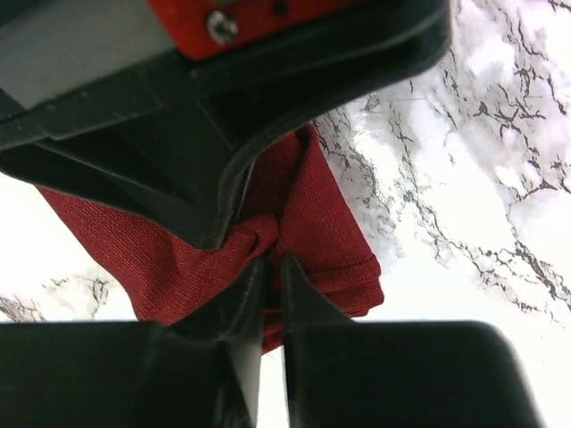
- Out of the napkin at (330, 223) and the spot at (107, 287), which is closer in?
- the napkin at (330, 223)
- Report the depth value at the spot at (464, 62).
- 0.131 m
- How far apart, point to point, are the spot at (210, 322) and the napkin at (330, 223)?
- 0.071 m
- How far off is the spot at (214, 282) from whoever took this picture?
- 0.143 m
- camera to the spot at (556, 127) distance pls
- 0.136 m
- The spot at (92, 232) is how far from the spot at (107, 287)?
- 0.043 m
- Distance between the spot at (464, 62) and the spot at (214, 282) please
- 0.129 m
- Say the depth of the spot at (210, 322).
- 0.079 m
